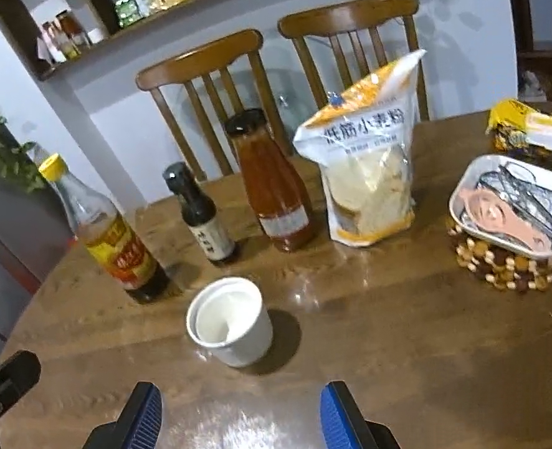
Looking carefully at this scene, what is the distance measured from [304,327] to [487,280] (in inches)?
8.46

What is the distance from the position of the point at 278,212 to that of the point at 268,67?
41.95 inches

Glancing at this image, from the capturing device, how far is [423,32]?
124.4 cm

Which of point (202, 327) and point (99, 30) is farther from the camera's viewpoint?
point (99, 30)

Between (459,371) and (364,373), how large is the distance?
9.6 cm

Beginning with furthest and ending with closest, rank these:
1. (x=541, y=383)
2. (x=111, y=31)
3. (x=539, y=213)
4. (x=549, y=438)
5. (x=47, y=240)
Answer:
(x=47, y=240) > (x=111, y=31) > (x=539, y=213) > (x=541, y=383) > (x=549, y=438)

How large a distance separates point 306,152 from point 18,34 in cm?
127.8

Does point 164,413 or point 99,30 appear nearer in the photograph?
point 164,413

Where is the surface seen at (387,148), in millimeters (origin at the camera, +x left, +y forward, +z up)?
(-123, 408, 86)

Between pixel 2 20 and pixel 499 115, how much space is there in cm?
145.4

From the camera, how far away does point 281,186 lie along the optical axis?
44.9cm

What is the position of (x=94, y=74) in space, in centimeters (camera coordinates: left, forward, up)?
(68.5, 131.0, 61.6)

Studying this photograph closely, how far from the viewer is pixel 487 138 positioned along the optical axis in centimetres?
56.6

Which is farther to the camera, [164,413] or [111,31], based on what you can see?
[111,31]

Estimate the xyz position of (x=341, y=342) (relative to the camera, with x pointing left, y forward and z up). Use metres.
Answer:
(-0.070, 0.385, -0.122)

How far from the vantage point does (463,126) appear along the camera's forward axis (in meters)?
0.610

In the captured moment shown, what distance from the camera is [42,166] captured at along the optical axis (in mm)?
391

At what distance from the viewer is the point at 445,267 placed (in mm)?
414

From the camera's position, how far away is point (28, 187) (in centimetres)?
126.9

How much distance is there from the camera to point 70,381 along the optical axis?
1.492 feet

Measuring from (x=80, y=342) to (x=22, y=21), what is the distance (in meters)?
1.253

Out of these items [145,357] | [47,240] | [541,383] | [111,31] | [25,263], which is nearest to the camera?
[541,383]

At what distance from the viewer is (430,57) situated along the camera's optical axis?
1.307 metres
